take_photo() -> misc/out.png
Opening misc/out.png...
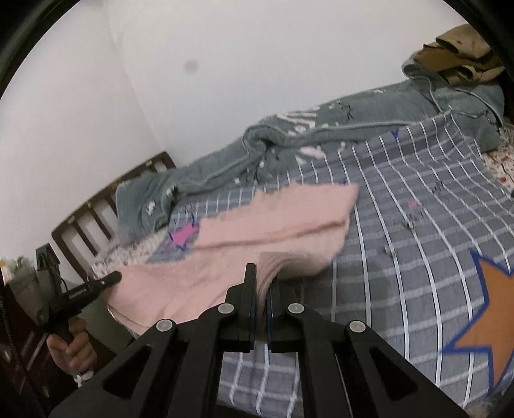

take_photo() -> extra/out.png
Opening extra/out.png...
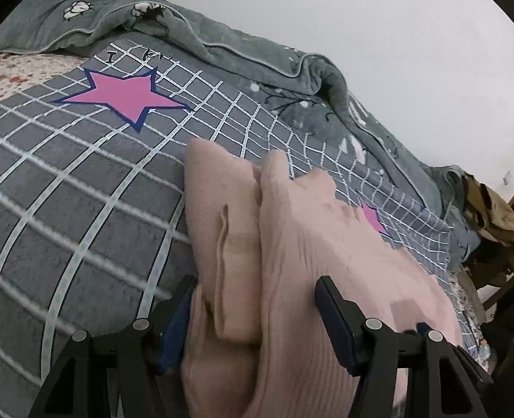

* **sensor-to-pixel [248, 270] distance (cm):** 10.8
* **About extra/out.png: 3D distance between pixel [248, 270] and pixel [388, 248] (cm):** 27.4
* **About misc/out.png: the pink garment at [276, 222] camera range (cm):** 40.4
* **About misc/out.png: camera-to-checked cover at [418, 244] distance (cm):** 19.9
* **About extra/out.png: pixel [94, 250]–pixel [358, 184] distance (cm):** 50.2
